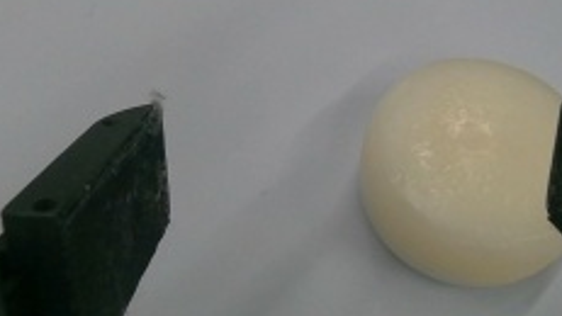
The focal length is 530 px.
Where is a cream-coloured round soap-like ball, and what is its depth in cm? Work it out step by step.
Location: (461, 137)
Endpoints: (458, 59), (465, 285)
Span in the image = √((465 - 458)² + (285 - 59)²) = 226 px
Physical span ≈ 6.6 cm
Depth = focal length · physical span / span in the image = 530 · 6.6 / 226 = 15.5 cm
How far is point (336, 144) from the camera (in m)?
0.185
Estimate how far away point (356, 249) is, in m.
0.165
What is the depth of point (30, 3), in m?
0.220
